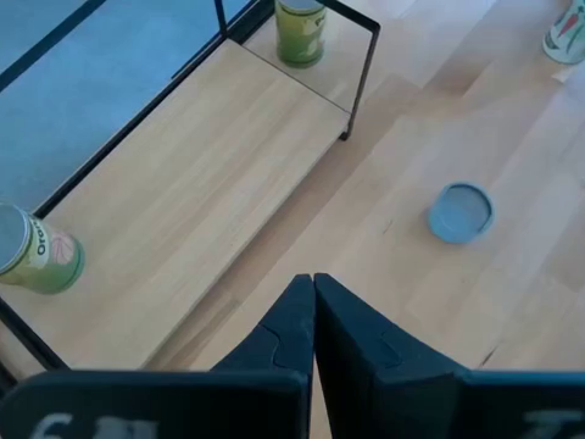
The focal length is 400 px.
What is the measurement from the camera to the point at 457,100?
0.54 metres

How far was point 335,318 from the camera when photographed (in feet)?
0.26

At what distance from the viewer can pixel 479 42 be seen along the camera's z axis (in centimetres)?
57.5

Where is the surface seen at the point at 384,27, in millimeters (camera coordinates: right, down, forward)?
(133, -279, 581)

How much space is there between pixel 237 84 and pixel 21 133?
140.8 centimetres

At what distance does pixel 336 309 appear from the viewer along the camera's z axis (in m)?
0.08

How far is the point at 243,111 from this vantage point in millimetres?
475

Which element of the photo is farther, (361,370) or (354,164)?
(354,164)

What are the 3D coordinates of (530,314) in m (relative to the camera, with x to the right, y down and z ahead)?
(0.262, 0.104, 0.444)

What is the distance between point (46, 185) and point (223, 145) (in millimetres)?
1248

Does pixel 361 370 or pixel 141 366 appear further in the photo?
pixel 141 366

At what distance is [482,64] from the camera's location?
561 millimetres

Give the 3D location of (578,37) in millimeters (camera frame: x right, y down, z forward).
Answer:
(370, -237, 530)

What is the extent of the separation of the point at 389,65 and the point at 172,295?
0.42 metres

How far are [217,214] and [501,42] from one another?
475mm

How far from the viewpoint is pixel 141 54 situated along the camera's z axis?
5.278 ft

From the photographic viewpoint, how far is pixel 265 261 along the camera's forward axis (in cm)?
45.9

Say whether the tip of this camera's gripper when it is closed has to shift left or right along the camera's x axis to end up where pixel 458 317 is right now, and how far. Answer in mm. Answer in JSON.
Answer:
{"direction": "right", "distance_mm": 178}

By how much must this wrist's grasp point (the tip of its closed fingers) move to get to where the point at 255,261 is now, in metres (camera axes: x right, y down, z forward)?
(-0.048, 0.029, 0.349)

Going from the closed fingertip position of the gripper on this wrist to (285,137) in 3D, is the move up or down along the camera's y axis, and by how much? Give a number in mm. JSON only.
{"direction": "up", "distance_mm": 117}

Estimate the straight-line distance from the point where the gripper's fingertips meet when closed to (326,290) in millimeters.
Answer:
17

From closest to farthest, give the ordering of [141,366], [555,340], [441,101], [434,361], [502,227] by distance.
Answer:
[434,361]
[141,366]
[555,340]
[502,227]
[441,101]

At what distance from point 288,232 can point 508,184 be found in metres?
0.28

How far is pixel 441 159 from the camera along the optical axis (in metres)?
0.51

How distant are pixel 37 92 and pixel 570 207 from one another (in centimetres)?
180.2

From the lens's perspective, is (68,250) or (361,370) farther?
(68,250)

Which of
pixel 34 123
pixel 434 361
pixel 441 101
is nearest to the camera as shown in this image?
pixel 434 361
